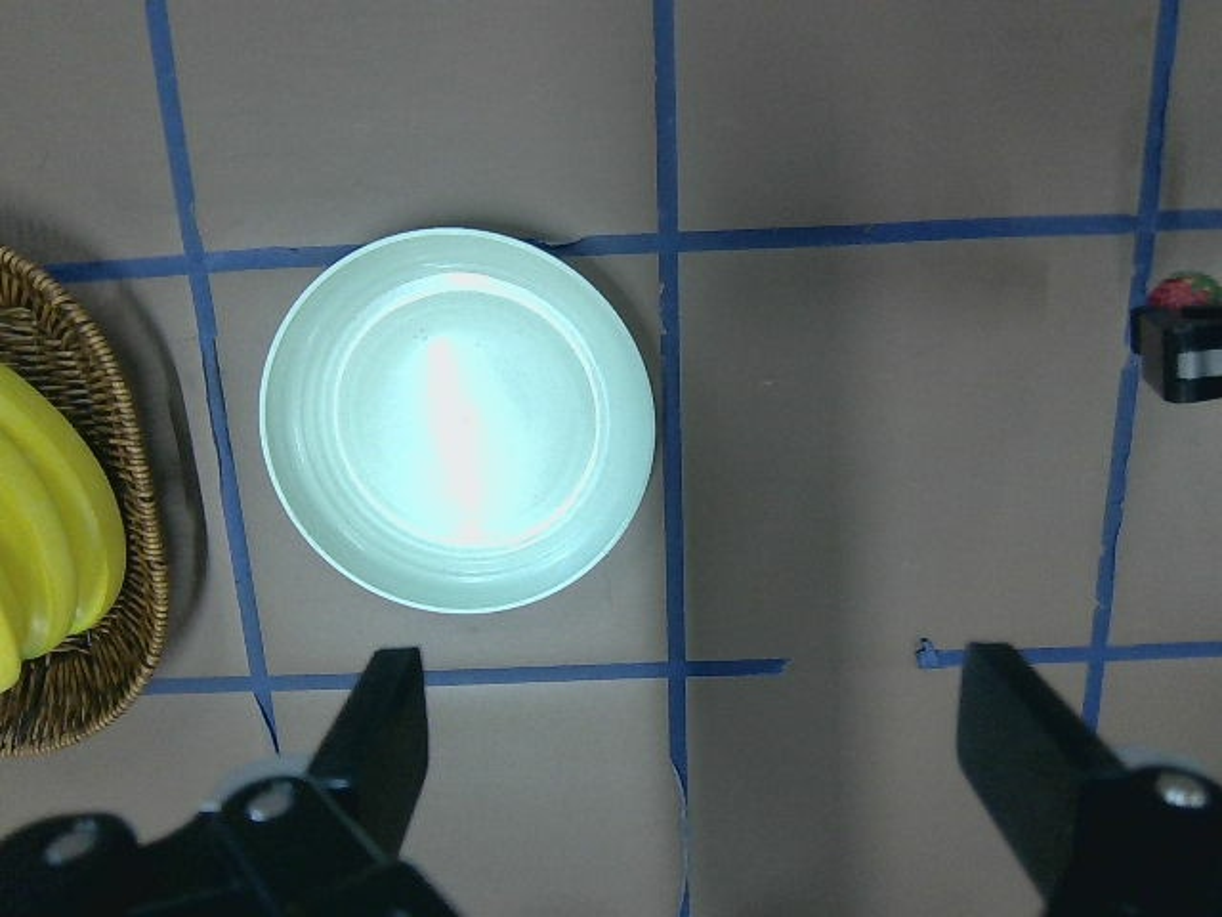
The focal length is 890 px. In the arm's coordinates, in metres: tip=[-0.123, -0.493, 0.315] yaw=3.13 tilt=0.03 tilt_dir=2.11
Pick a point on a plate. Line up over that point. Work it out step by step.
Plate: at (455, 400)
Going straight down, the gripper lands at: (653, 396)
Gap right in the image ≈ -0.102 m
Gap up in the image ≈ -0.003 m
Image right, in the arm's axes = (cos(yaw), sin(yaw)) = (cos(3.13), sin(3.13)) = (-1.000, 0.012)
Image up, in the arm's axes = (-sin(yaw), cos(yaw)) = (-0.012, -1.000)
Move = gap right × image right + gap up × image up = -0.102 × (-1.000, 0.012) + (-0.003) × (-0.012, -1.000) = (0.102, 0.002) m
New position = tip + move = (-0.123, -0.493) + (0.102, 0.002) = (-0.021, -0.491) m
Length of the move = √(0.102² + 0.002²) = 0.102 m
Lined up to begin with (within 0.02 m)? 0.102 ≥ 0.02, so no
